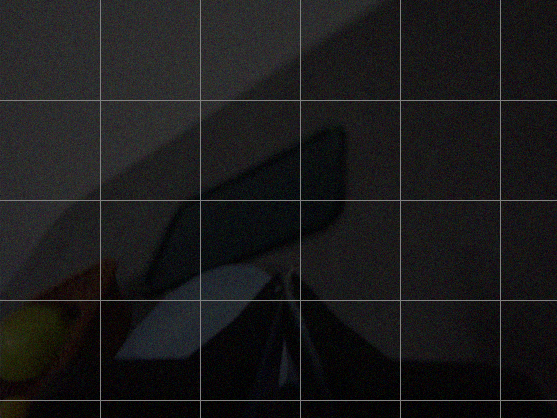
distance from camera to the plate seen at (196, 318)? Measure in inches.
14.1

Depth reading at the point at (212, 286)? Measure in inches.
13.9

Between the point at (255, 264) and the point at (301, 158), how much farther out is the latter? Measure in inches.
2.8

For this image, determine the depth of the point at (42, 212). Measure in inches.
41.9

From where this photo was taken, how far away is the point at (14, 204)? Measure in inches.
41.2

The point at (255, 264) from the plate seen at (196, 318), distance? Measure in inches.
2.8

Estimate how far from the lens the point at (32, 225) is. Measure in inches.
43.1

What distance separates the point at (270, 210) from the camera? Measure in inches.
15.9

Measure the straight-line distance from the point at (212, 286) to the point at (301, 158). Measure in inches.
6.9

